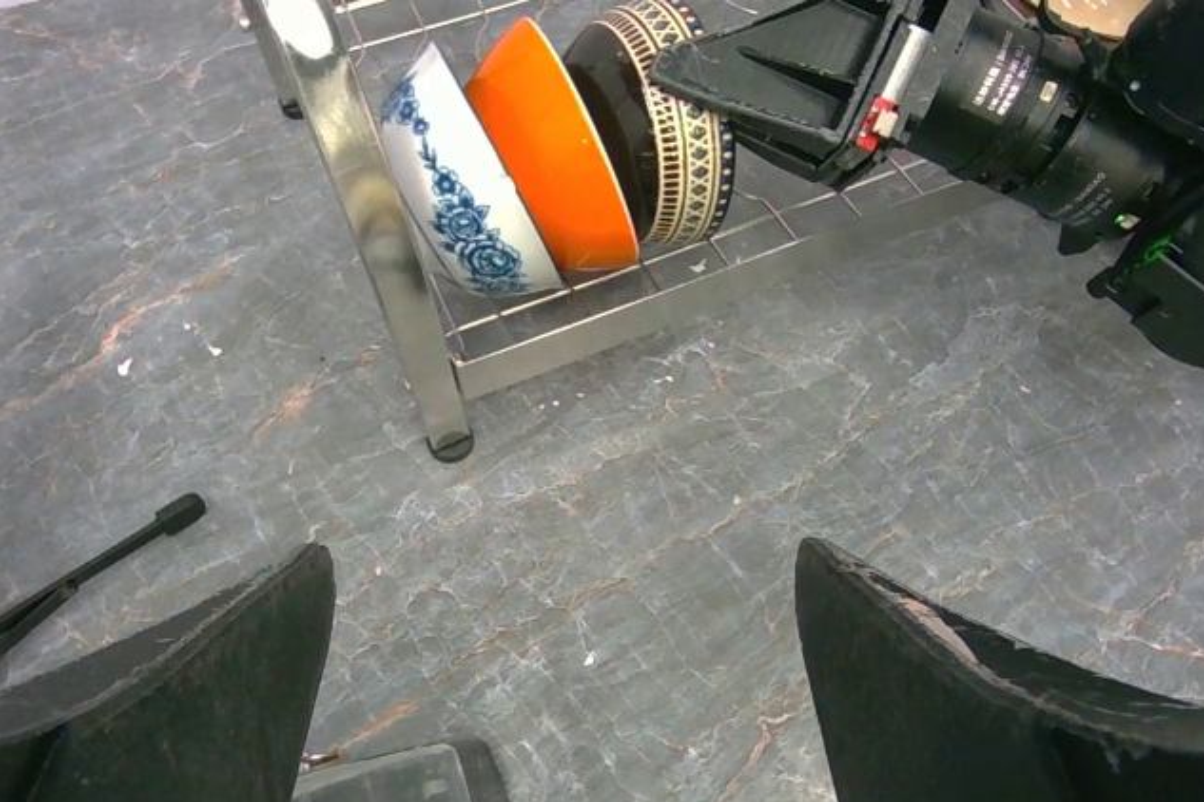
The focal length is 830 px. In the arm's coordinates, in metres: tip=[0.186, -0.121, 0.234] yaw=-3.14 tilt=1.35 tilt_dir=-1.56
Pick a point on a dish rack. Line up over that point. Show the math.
Dish rack: pixel (478, 343)
Spot straight below the gripper: (568, 739)
Gap right in the image ≈ -0.047 m
Gap up in the image ≈ 0.198 m
Image right, in the arm's axes = (cos(yaw), sin(yaw)) = (cos(-3.14), sin(-3.14)) = (-1.000, -0.002)
Image up, in the arm's axes = (-sin(yaw), cos(yaw)) = (0.002, -1.000)
Move = gap right * image right + gap up * image up = -0.047 * (-1.000, -0.002) + 0.198 * (0.002, -1.000) = (0.047, -0.198) m
Goal = tip + move = (0.186, -0.121) + (0.047, -0.198) = (0.233, -0.319) m
Distance to move = sqrt(0.047^2 + (-0.198)^2) = 0.204 m
Lined up before moving (within 0.02 m)? 0.204 >= 0.02, so no
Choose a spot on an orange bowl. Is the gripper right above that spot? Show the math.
Orange bowl: pixel (527, 105)
Spot straight below the gripper: (568, 739)
Gap right in the image ≈ -0.015 m
Gap up in the image ≈ 0.221 m
Image right, in the arm's axes = (cos(yaw), sin(yaw)) = (cos(-3.14), sin(-3.14)) = (-1.000, -0.002)
Image up, in the arm's axes = (-sin(yaw), cos(yaw)) = (0.002, -1.000)
Move = gap right * image right + gap up * image up = -0.015 * (-1.000, -0.002) + 0.221 * (0.002, -1.000) = (0.015, -0.221) m
Goal = tip + move = (0.186, -0.121) + (0.015, -0.221) = (0.201, -0.342) m
Distance to move = sqrt(0.015^2 + (-0.221)^2) = 0.222 m
Lined up (within 0.02 m)? 0.222 >= 0.02, so no
